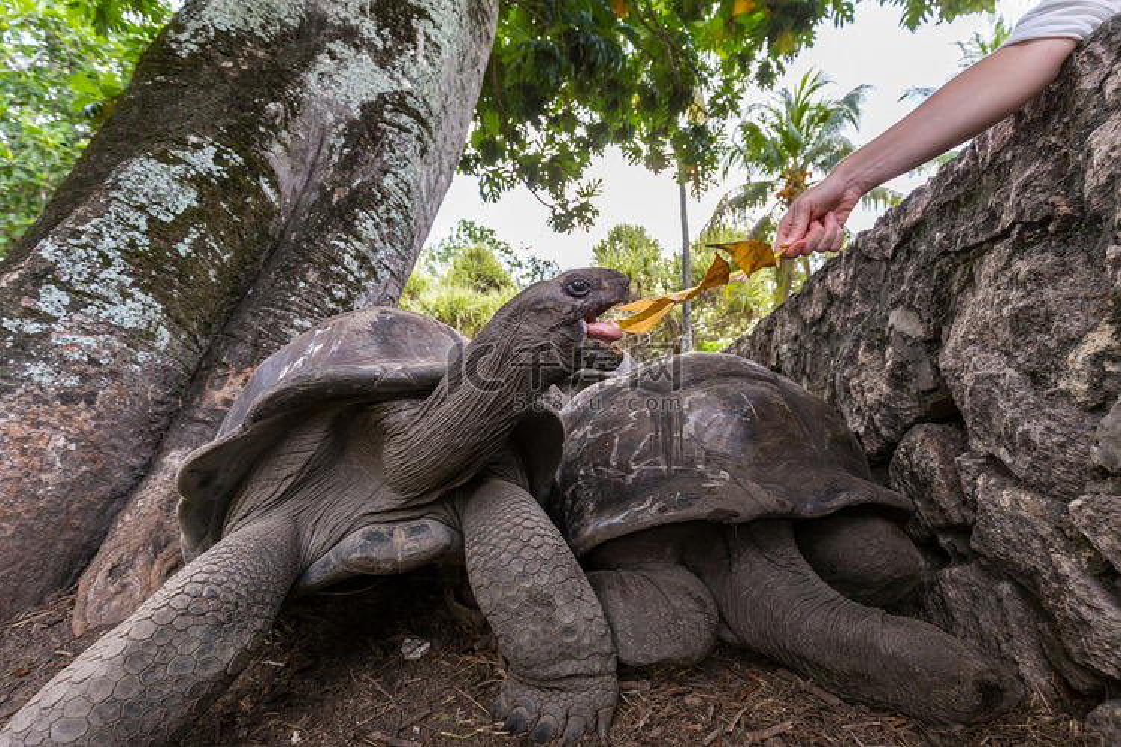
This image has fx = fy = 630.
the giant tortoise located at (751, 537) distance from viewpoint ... 1.054 m
